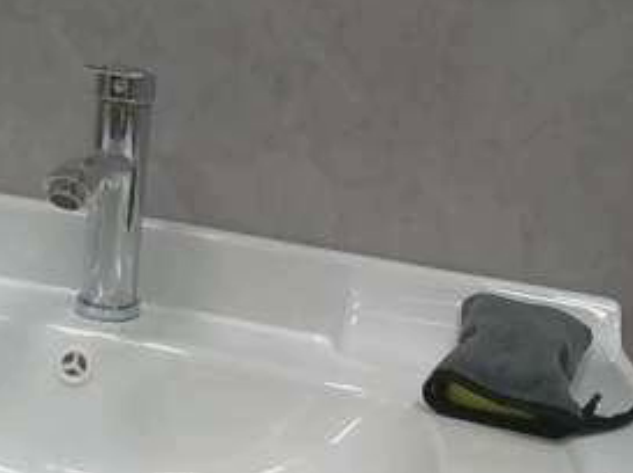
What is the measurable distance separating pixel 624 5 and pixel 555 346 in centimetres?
28.1

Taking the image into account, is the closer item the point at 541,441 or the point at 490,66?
the point at 541,441

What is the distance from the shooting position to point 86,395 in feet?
2.169

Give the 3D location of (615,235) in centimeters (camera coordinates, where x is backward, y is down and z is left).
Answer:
(-73.5, -0.1, -24.5)

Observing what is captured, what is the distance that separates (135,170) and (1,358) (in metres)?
0.170

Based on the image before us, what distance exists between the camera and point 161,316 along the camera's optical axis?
728 mm

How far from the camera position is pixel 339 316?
2.390 feet

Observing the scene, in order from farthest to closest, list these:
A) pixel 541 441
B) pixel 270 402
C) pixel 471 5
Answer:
pixel 471 5, pixel 270 402, pixel 541 441

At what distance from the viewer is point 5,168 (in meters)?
0.784

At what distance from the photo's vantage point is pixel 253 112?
0.753 metres

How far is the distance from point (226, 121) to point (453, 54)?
0.192 metres

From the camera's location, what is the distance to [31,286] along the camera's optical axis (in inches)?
29.82

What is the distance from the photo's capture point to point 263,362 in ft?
2.194

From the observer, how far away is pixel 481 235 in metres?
0.746

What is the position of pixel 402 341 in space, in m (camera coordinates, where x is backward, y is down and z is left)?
(-0.698, 0.082, -0.067)

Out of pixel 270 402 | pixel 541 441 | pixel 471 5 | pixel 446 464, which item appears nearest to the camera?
pixel 446 464

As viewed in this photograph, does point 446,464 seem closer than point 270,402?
Yes

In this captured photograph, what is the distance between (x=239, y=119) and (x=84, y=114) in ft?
0.430

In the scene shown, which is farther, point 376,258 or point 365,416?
point 376,258

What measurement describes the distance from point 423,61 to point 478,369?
268 millimetres

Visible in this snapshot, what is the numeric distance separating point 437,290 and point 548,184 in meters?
0.126

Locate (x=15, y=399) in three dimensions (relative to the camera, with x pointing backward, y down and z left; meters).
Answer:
(-0.663, 0.120, 0.220)

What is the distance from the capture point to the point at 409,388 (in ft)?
2.124
